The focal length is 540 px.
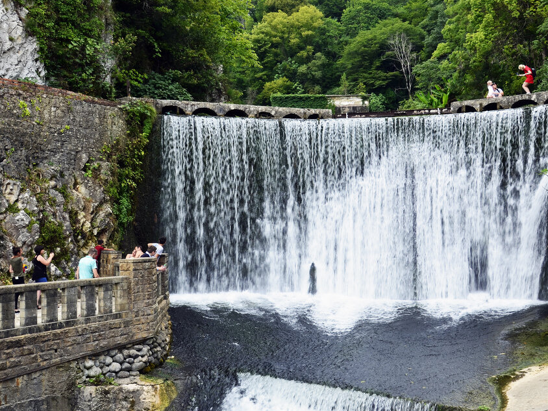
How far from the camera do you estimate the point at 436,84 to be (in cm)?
3165

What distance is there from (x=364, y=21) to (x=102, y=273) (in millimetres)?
37868

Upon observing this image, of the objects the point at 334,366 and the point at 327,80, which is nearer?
the point at 334,366

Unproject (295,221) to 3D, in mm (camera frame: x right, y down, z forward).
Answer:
(734, 524, 18185)

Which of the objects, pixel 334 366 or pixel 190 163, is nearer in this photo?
pixel 334 366

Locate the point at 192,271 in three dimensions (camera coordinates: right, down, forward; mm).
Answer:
(-2612, 2109, 17526)

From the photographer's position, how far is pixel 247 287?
58.2 ft

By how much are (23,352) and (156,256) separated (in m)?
3.99

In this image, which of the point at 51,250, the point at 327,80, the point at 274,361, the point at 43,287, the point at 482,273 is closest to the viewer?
the point at 43,287

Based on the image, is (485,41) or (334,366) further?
(485,41)

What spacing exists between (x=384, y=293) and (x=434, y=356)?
20.3ft

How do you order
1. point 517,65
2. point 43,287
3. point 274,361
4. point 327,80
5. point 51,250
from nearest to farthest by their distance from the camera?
point 43,287 < point 274,361 < point 51,250 < point 517,65 < point 327,80

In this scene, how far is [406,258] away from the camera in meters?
16.9

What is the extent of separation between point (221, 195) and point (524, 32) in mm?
17508

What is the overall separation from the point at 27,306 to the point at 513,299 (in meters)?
12.2

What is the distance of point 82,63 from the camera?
1749 cm

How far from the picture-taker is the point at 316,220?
18.1 m

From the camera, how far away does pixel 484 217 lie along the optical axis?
16089 millimetres

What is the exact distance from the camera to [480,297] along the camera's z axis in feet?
50.9

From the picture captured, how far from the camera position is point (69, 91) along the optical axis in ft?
48.2

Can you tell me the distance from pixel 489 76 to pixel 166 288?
68.0ft

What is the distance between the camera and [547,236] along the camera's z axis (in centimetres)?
1415

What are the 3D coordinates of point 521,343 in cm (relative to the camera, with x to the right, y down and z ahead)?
(503, 280, 1086)
